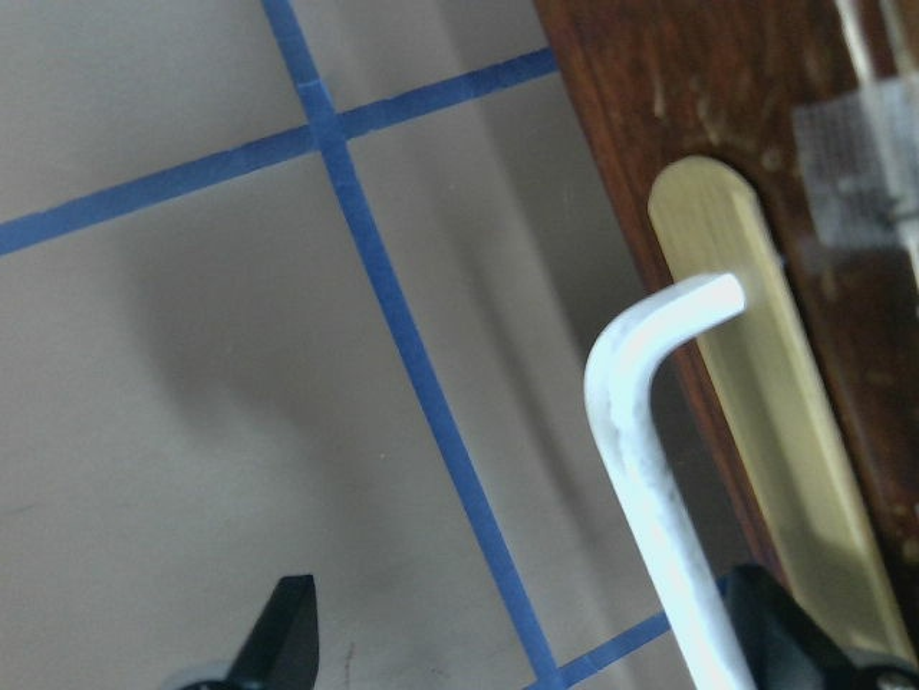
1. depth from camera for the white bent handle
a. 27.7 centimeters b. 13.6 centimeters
b
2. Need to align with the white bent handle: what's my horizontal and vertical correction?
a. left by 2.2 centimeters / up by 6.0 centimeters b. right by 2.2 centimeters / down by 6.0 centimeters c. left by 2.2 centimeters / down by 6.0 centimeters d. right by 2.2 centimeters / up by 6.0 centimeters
d
